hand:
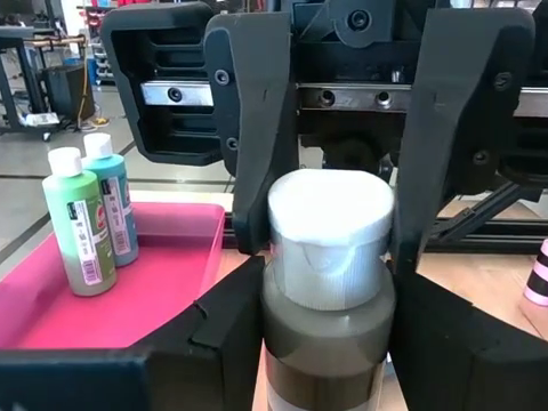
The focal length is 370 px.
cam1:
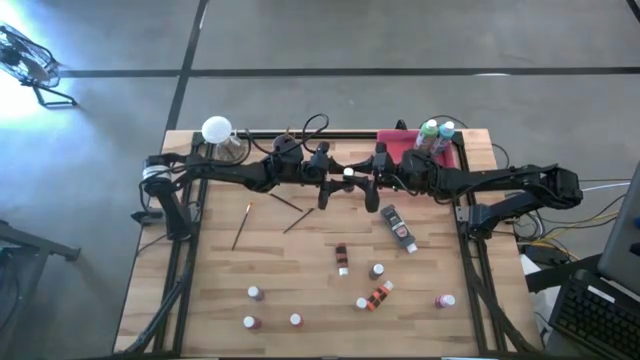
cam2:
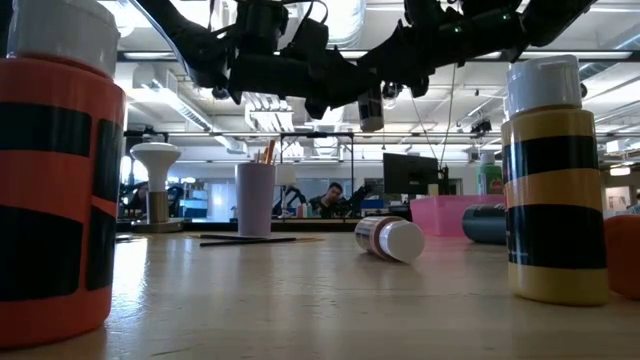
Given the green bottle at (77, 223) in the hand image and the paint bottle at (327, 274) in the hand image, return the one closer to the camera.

paint bottle

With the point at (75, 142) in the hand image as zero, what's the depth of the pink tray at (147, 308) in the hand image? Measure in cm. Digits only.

-306.7

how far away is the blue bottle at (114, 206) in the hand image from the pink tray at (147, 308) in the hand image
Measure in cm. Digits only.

12.5

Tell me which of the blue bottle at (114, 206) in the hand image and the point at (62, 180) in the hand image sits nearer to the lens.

point at (62, 180) in the hand image

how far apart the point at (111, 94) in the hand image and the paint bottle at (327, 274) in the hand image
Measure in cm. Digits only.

570.0

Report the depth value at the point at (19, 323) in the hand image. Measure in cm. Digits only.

35.9

